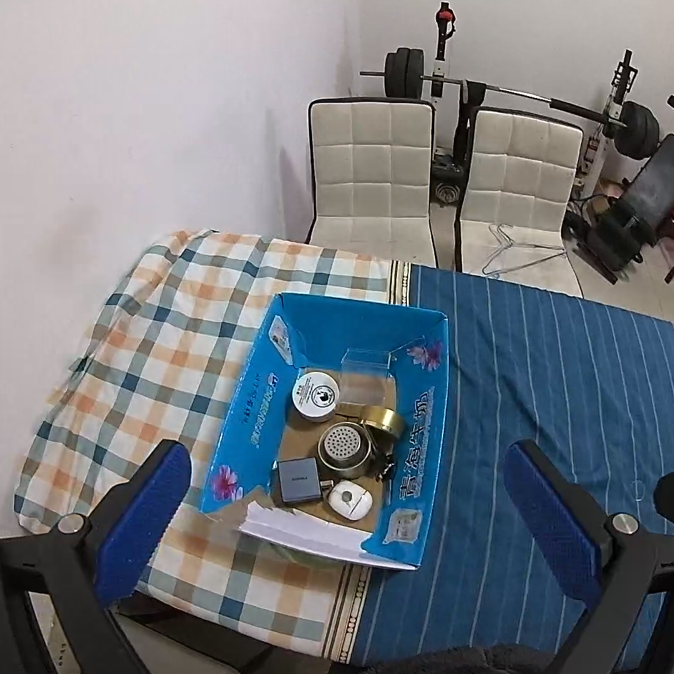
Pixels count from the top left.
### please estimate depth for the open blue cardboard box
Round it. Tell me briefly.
0.50 metres or so.

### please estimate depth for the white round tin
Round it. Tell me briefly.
0.55 metres or so.

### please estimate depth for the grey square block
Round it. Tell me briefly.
0.48 metres or so.

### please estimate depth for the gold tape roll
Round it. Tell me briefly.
0.51 metres or so.

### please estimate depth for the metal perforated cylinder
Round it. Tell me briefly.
0.49 metres or so.

